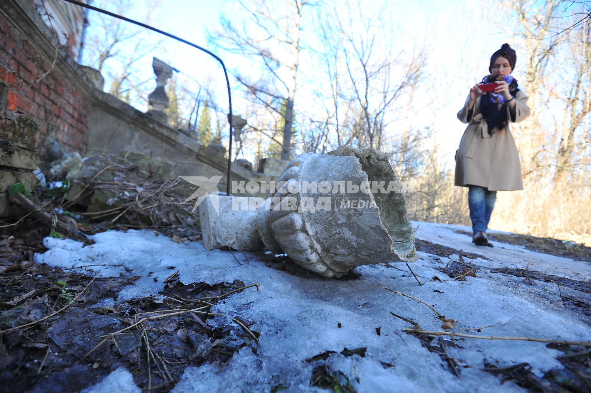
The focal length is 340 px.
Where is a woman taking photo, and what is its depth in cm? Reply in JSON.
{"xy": [490, 141], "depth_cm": 273.8}
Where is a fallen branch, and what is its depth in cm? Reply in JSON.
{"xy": [39, 213], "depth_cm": 195.0}
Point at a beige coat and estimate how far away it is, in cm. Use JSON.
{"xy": [490, 150], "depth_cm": 273.3}
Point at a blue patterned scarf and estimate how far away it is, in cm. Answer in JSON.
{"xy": [496, 104], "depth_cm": 264.5}
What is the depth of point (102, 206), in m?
2.398
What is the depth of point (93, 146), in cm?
359.0
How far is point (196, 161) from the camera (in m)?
3.931
